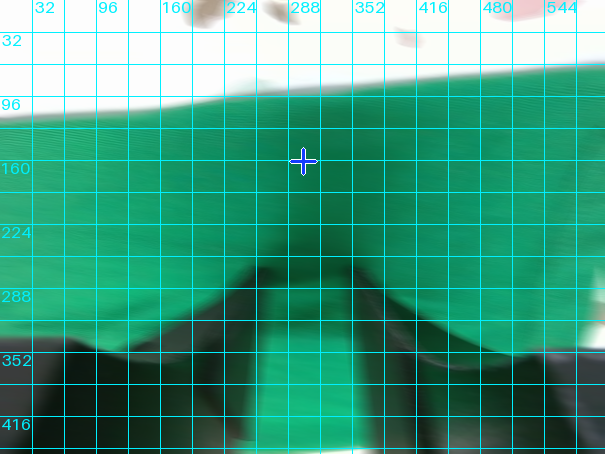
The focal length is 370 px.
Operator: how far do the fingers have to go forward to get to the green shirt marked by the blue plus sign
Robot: 1.2 centimeters.
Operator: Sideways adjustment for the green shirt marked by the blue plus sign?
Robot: 0.1 centimeters to the left.
